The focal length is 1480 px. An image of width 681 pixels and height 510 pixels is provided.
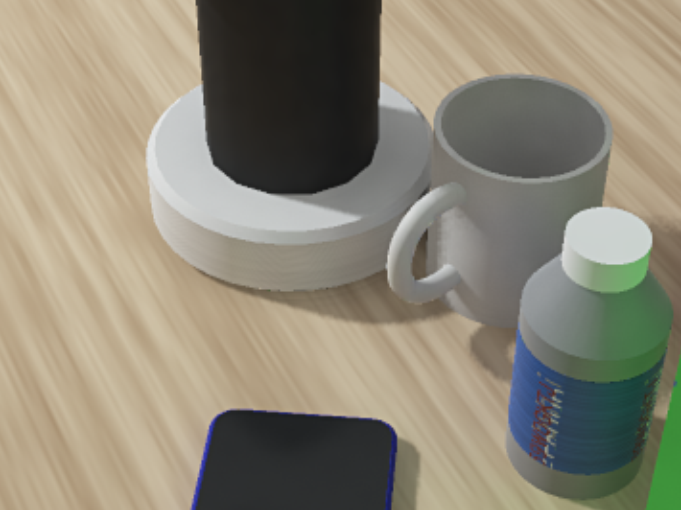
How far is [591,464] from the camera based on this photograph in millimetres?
545

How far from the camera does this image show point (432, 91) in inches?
29.70

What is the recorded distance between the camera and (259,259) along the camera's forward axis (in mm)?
628

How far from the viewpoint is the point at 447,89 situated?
2.479 feet

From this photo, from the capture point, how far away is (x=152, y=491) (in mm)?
563

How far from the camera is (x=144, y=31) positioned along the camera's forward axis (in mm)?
793

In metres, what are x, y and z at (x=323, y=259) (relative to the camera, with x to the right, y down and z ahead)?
(-0.007, 0.002, 0.629)

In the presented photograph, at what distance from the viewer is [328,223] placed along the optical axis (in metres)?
0.62

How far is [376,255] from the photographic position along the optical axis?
25.22 inches

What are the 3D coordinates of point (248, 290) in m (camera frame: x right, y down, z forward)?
(-0.040, 0.015, 0.645)

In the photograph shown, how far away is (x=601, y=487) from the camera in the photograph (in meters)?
0.56
